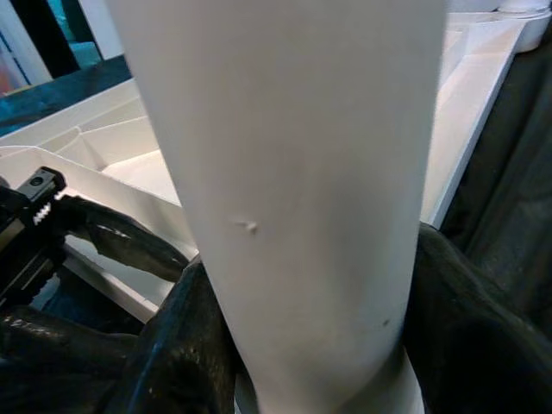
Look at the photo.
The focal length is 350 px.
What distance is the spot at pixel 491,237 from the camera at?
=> approx. 0.189 meters
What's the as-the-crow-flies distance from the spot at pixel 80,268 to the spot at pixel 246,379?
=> approx. 0.141 meters
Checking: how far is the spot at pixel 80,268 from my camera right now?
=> approx. 0.176 meters
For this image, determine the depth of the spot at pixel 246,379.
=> approx. 0.069 meters
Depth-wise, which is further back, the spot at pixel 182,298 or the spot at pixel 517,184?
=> the spot at pixel 517,184
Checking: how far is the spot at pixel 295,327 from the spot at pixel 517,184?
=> approx. 0.228 meters
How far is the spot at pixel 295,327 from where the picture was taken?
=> approx. 0.055 meters
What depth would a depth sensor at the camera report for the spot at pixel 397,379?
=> approx. 0.068 meters
